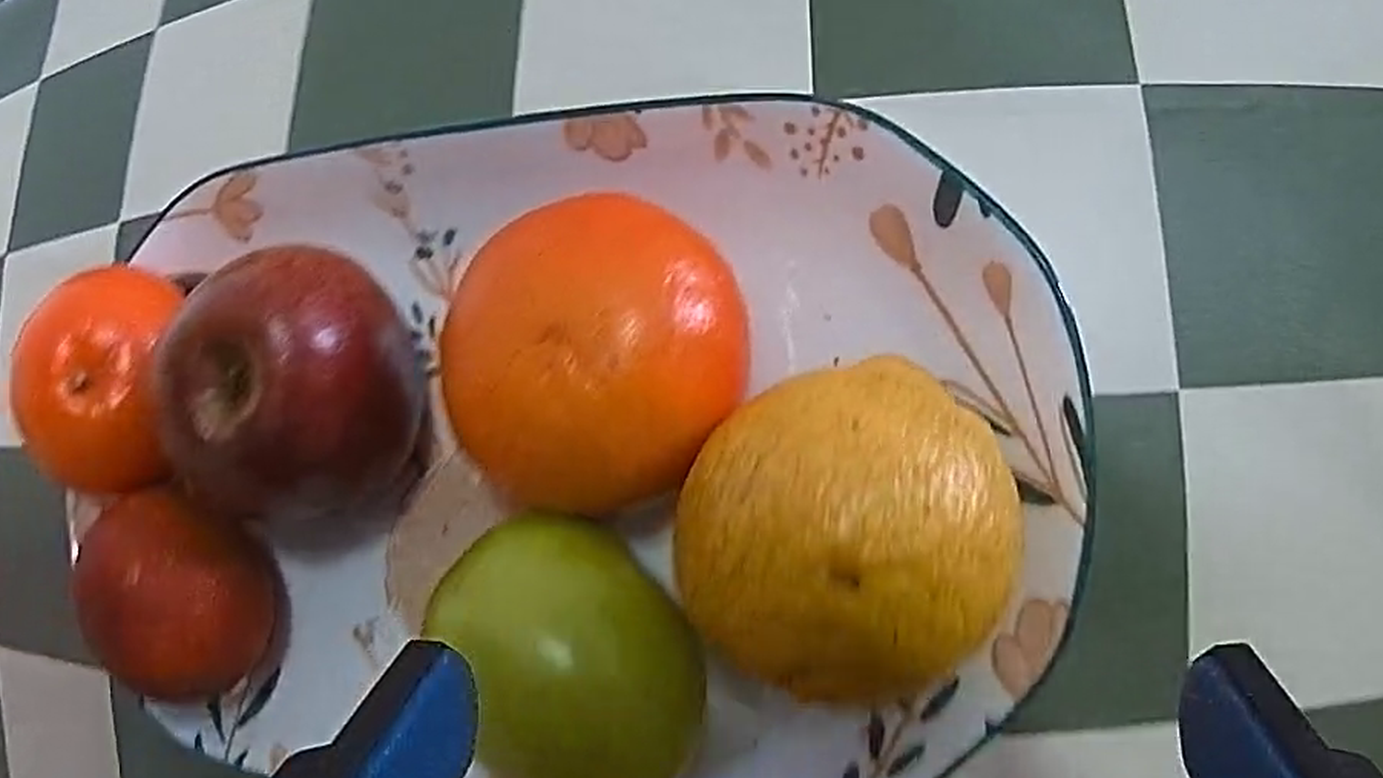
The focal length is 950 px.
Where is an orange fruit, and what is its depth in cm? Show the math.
Position in the image: (597, 323)
Edges: (495, 483), (683, 221)
Apparent span = √((683 − 495)² + (483 − 221)²) = 322 px
Physical span ≈ 6.1 cm
Distance from the camera = focal length × physical span / apparent span = 950 × 6.1 / 322 = 18.0 cm
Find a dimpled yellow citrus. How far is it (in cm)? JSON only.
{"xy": [851, 537], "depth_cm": 14.1}
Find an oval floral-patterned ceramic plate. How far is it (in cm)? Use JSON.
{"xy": [860, 246], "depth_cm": 20.2}
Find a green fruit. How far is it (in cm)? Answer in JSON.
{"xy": [588, 668], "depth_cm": 16.0}
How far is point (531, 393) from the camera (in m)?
0.164
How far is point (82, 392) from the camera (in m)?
0.179
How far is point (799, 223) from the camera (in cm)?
20.5
